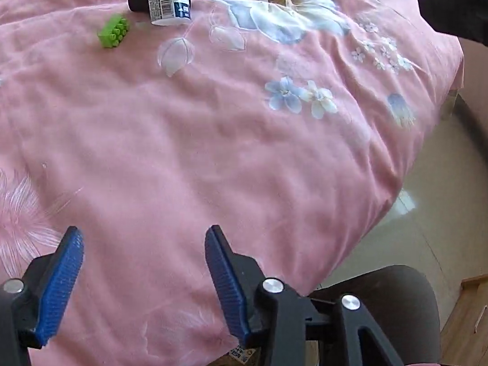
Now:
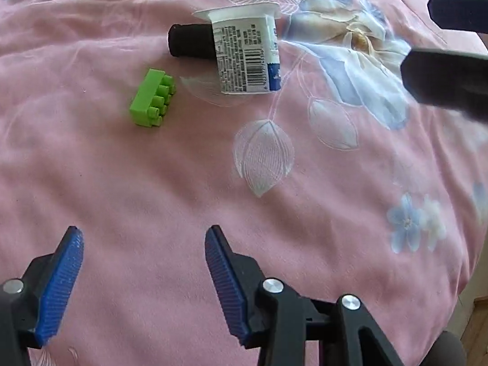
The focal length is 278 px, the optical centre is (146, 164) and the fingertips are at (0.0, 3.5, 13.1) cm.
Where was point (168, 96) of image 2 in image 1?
[124, 30]
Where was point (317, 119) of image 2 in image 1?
[216, 35]
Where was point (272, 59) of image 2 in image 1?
[178, 0]
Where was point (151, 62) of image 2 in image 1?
[118, 15]
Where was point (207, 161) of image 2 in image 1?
[142, 61]
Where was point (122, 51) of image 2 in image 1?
[102, 10]
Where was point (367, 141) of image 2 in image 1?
[253, 47]
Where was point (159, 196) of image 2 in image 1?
[111, 80]
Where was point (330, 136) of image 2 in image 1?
[224, 44]
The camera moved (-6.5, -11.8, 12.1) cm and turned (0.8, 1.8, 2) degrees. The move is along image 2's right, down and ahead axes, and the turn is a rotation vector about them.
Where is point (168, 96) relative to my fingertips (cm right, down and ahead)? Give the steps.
Same point in image 1: (124, 30)
Lens distortion: too large to triangulate
Depth ≈ 22.3 cm
Right of the camera = (x - centre x) * depth / focal length = (168 - 146) * 22.3 / 278 = 1.8 cm
Down from the camera = (y - centre y) * depth / focal length = (96 - 164) * 22.3 / 278 = -5.5 cm
From the fingertips = (right, down, depth) - fingertips = (1.8, -5.5, 22.3) - (0.0, 3.5, 13.1) = (1.8, -9.0, 9.2) cm
Between the fingers? no
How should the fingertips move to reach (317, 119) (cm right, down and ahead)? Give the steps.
Same point in image 1: (216, 35)
Lens distortion: too large to triangulate
Depth ≈ 18.6 cm
Right of the camera ≈ 13.4 cm
Down from the camera ≈ -3.6 cm
From the fingertips = (right, down, depth) - fingertips = (13.4, -3.6, 18.6) - (0.0, 3.5, 13.1) = (13.4, -7.1, 5.5) cm
Between the fingers? no
